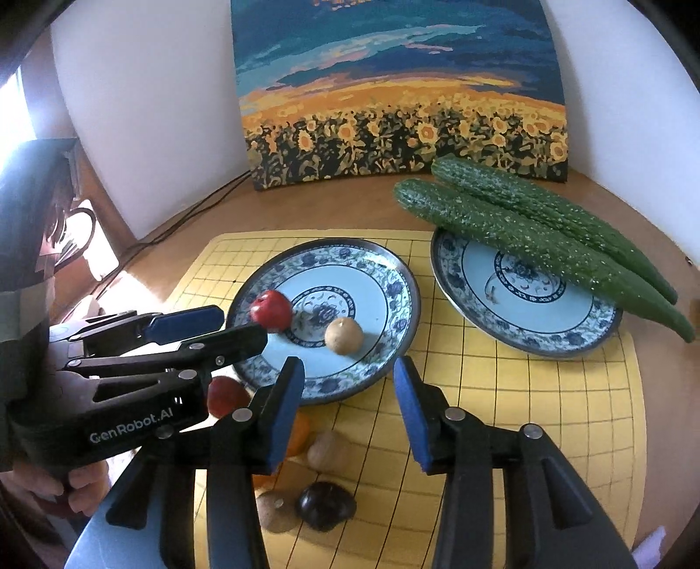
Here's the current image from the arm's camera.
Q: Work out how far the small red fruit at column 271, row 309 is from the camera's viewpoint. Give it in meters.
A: 0.180
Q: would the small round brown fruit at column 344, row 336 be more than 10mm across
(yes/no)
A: yes
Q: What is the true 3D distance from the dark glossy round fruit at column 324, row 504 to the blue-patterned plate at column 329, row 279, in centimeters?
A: 16.7
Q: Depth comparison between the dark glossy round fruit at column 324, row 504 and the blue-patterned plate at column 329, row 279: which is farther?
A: blue-patterned plate
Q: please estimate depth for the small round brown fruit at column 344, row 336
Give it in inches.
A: 6.3
